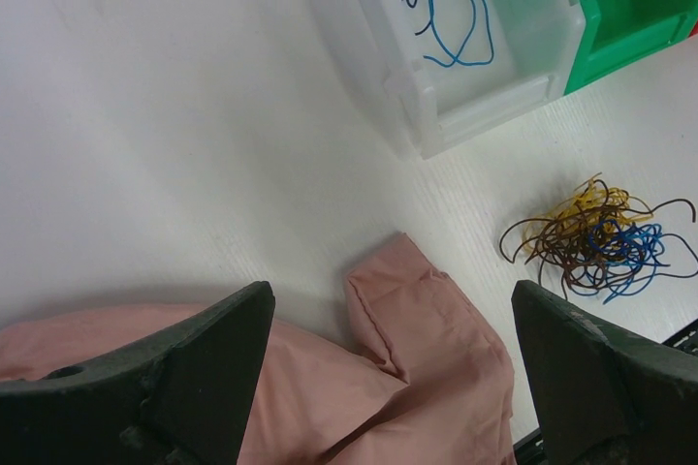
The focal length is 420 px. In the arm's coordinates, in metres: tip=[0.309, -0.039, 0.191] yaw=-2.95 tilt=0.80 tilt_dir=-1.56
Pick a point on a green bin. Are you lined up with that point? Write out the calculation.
Green bin: at (630, 33)
Where the gripper would land, going straight down: (351, 236)
Offset right in the picture ≈ 0.208 m
Offset up in the picture ≈ 0.151 m
Picture right, in the arm's axes = (cos(yaw), sin(yaw)) = (cos(-2.95), sin(-2.95)) = (-0.982, -0.190)
Picture up, in the arm's axes = (-sin(yaw), cos(yaw)) = (0.190, -0.982)
Move = offset right × picture right + offset up × picture up = 0.208 × (-0.982, -0.190) + 0.151 × (0.190, -0.982) = (-0.176, -0.188) m
Goal = tip + move = (0.309, -0.039) + (-0.176, -0.188) = (0.133, -0.227) m
Length of the move = √((-0.176)² + (-0.188)²) = 0.258 m
Lined up (within 0.02 m)? 0.258 ≥ 0.02, so no
